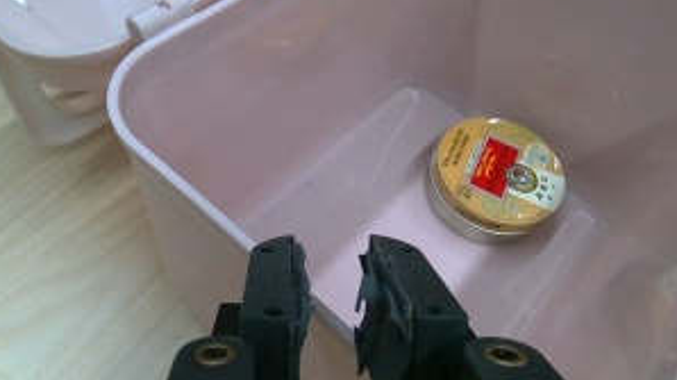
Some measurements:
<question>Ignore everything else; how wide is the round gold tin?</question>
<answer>I'd estimate 67 millimeters.</answer>
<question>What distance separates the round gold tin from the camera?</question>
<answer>It's 259 millimeters away.</answer>
